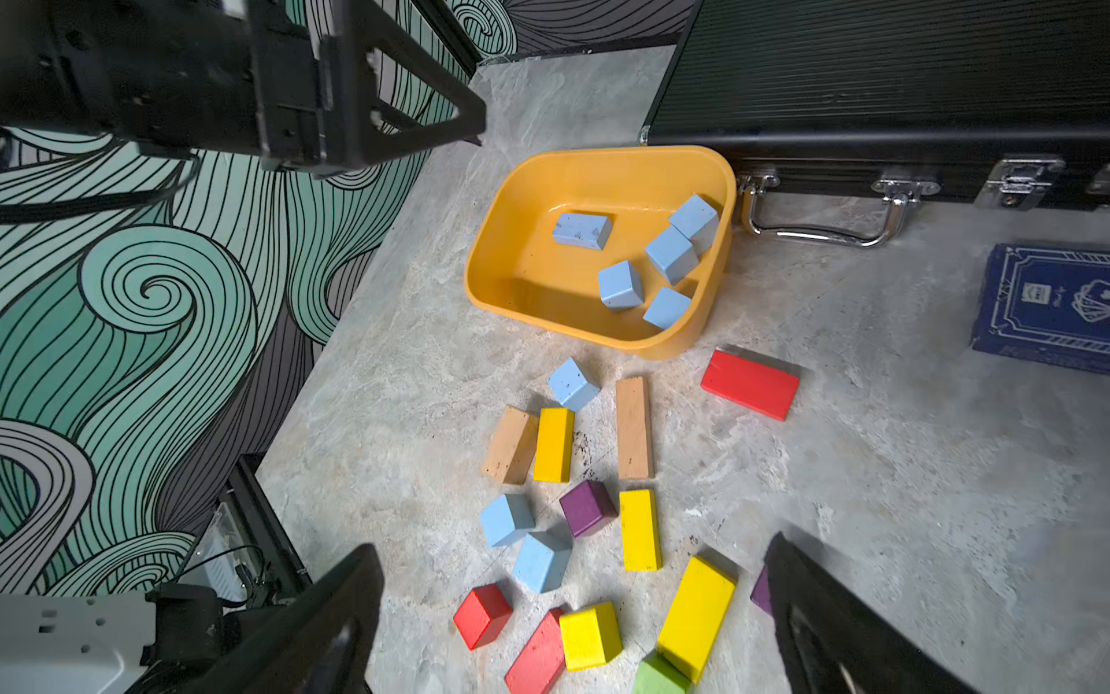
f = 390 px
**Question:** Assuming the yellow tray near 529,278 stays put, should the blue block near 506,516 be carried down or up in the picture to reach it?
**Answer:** Up

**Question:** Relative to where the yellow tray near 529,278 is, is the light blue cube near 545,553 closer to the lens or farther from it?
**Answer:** Closer

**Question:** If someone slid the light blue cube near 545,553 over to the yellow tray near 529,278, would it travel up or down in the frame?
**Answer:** Up

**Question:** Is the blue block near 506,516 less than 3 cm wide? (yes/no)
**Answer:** No

